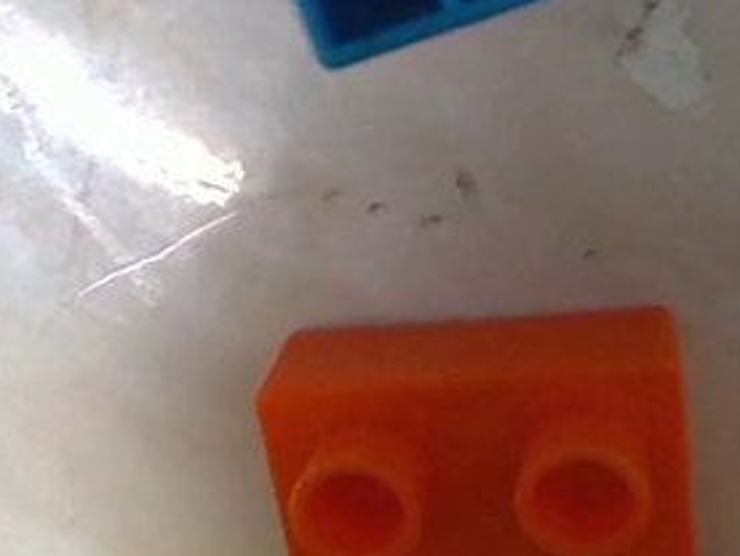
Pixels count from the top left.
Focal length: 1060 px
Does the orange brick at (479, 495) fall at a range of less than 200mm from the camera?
Yes.
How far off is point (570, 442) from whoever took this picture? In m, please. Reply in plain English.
Point (570, 442) sits 0.071m from the camera.
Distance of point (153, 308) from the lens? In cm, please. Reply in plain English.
Looking through the camera, point (153, 308) is about 8.9cm away.
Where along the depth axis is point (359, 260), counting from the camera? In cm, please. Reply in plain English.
The range from the camera to point (359, 260) is 8.4cm.
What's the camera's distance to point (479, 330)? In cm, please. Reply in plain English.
In this image, the depth of point (479, 330) is roughly 8.2cm.
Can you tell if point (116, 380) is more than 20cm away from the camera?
No.
